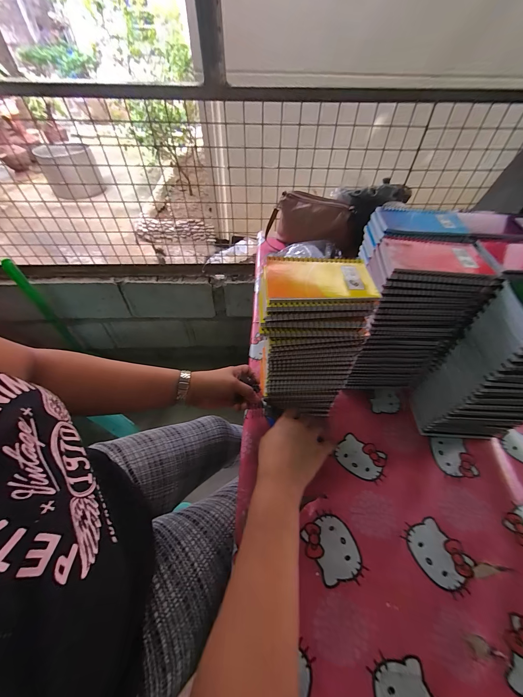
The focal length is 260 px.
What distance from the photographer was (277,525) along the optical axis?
10.84 inches

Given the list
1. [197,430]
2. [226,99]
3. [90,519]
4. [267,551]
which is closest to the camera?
[90,519]

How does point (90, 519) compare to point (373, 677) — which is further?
point (373, 677)

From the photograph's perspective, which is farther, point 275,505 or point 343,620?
point 343,620

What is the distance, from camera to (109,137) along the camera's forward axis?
0.772 metres

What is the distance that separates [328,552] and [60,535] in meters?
0.352

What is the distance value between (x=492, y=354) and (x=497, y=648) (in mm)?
363

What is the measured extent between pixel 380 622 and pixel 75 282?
4.529 feet

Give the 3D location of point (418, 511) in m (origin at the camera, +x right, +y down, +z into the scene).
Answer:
(0.252, 0.261, 0.409)

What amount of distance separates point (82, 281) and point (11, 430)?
1121mm

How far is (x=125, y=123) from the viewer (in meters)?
0.743

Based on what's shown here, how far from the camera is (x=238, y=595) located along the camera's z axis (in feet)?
0.780

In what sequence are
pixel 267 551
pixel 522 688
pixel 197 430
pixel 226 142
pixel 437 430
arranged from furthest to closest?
pixel 226 142
pixel 197 430
pixel 437 430
pixel 522 688
pixel 267 551

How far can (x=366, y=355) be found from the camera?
0.464m

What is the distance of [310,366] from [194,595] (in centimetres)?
35.2

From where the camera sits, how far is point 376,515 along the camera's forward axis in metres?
0.405

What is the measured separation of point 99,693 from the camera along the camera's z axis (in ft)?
0.768

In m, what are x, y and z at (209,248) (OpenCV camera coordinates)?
(-0.217, -0.417, 1.067)

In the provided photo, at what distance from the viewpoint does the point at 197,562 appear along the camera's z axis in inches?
14.61

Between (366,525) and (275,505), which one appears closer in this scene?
(275,505)

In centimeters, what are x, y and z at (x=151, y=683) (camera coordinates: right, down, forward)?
(-12.6, 38.4, 29.3)

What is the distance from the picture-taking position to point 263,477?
0.327 meters

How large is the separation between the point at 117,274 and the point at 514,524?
1.387m
